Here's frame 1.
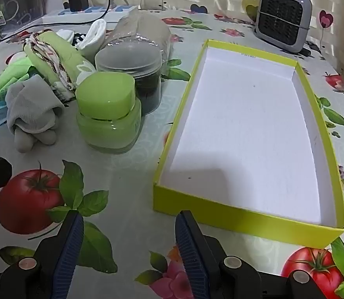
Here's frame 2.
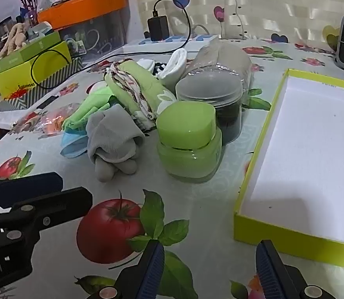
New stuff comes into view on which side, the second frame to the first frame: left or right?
right
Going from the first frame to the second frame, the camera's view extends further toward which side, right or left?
left
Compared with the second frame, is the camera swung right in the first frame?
yes
